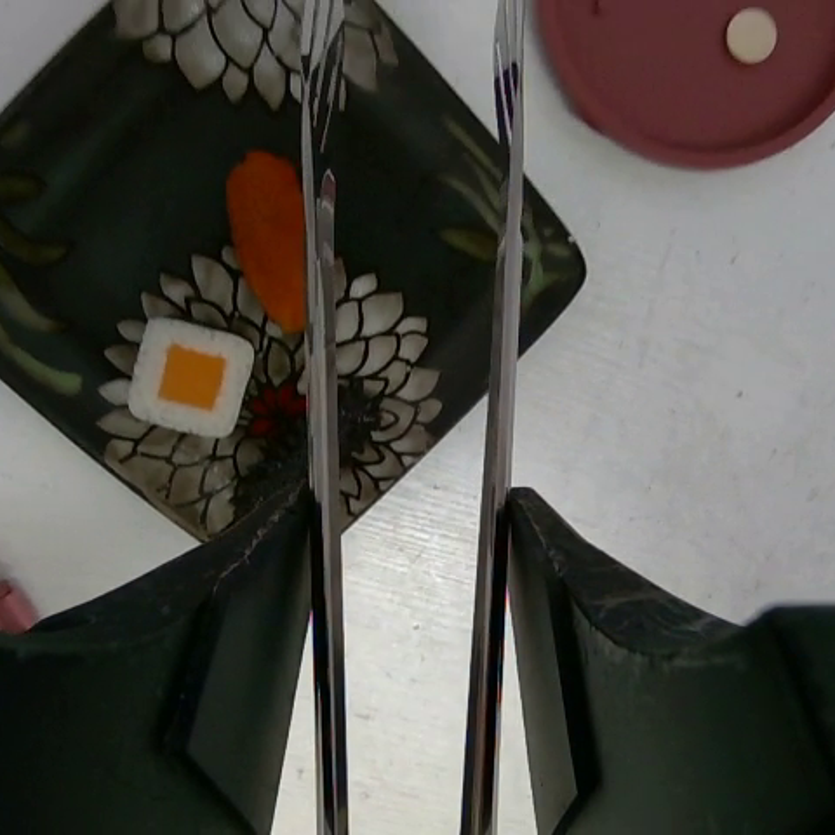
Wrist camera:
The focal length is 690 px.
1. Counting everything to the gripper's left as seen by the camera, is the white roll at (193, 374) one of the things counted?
yes
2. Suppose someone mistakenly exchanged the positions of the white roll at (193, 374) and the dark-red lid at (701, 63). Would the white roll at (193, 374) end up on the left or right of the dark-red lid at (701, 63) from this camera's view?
right
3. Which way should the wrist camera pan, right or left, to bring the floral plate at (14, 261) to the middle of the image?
left
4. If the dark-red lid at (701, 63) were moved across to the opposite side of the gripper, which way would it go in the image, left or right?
left
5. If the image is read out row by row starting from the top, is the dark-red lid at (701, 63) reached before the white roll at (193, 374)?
yes
